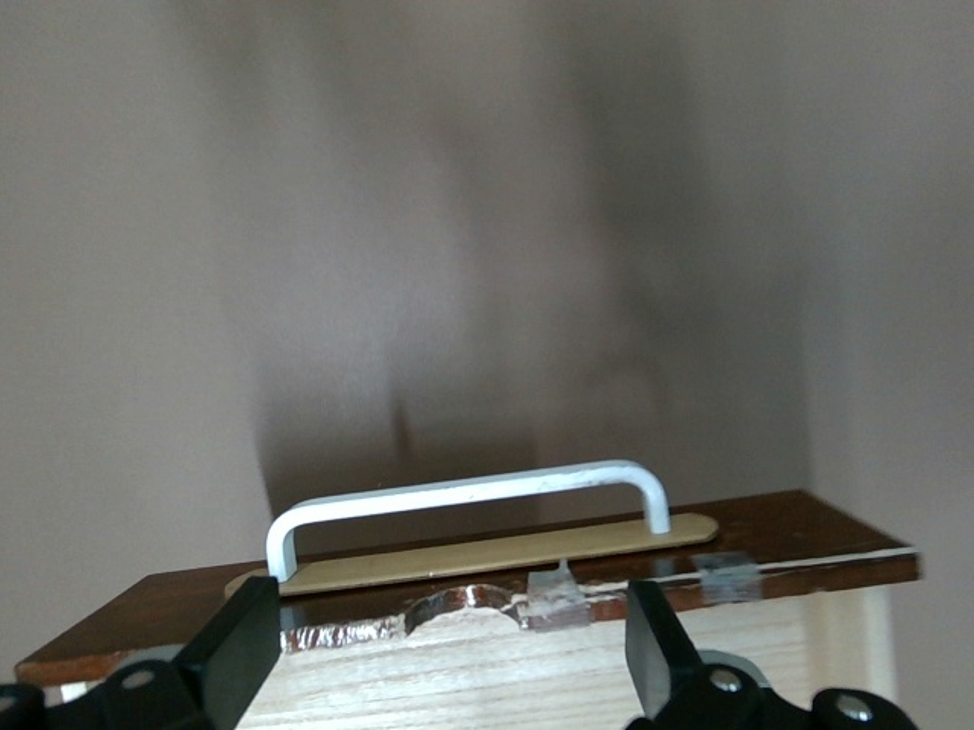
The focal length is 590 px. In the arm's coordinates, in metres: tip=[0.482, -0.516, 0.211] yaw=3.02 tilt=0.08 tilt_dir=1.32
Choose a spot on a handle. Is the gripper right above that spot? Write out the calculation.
Handle: at (474, 496)
Going straight down, the gripper lands at: (468, 488)
Error right in the image ≈ 0.002 m
Error up in the image ≈ -0.003 m
Image right, in the arm's axes = (cos(yaw), sin(yaw)) = (cos(3.02), sin(3.02)) = (-0.993, 0.121)
Image up, in the arm's axes = (-sin(yaw), cos(yaw)) = (-0.121, -0.993)
Move = error right × image right + error up × image up = 0.002 × (-0.993, 0.121) + (-0.003) × (-0.121, -0.993) = (-0.002, 0.003) m
New position = tip + move = (0.482, -0.516) + (-0.002, 0.003) = (0.480, -0.513) m
Distance to move = √((-0.002)² + 0.003²) = 0.004 m
Lined up (within 0.02 m)? 0.004 < 0.02, so yes
